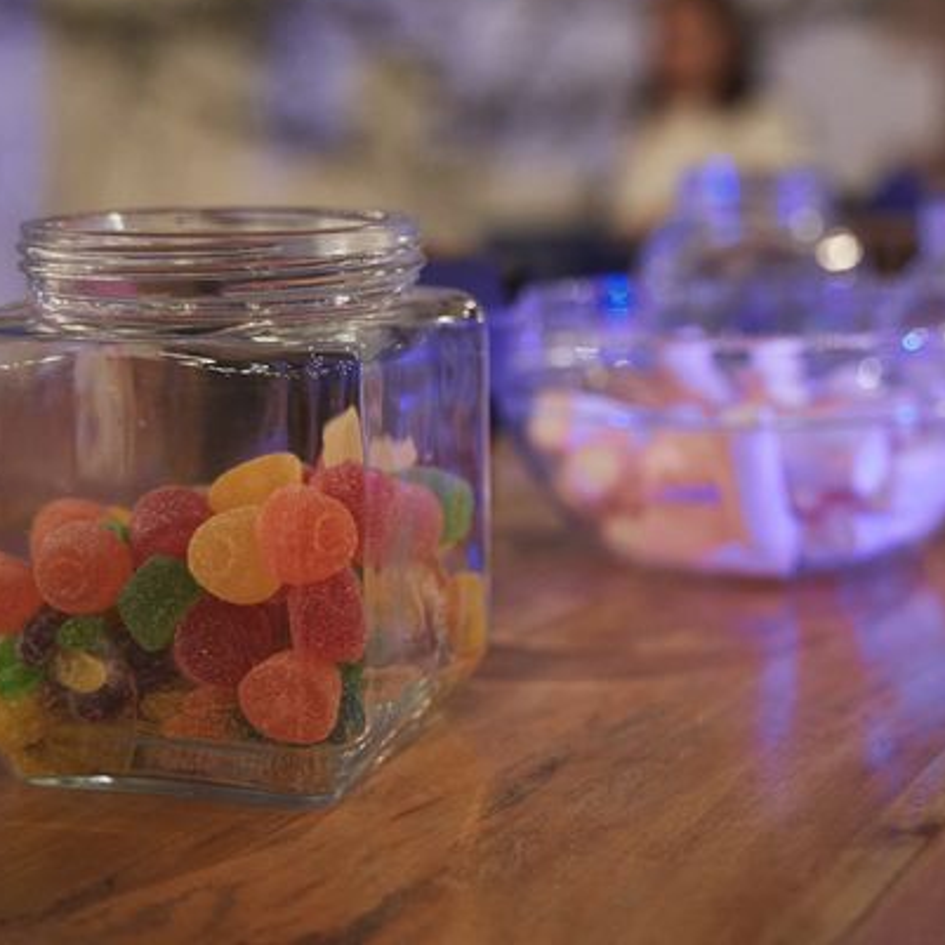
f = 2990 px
I need the actual distance from the yellow gummy candy @ (232, 559) to the point at (291, 380), not the on-screen one.
(a) 7 millimeters (b) 23 millimeters (c) 41 millimeters (d) 13 millimeters
Answer:
c
distance from camera to the point at (554, 364)?
(a) 1749 millimeters (b) 3412 millimeters (c) 896 millimeters
Answer:
c
Tell me the distance from the camera to the yellow gummy candy @ (232, 559).
(a) 946 millimeters (b) 637 millimeters (c) 1403 millimeters (d) 2082 millimeters
Answer:
b
Guess how far the pile of gummy candy @ (210, 609) is from the lens.
(a) 393 millimeters (b) 642 millimeters
Answer:
b
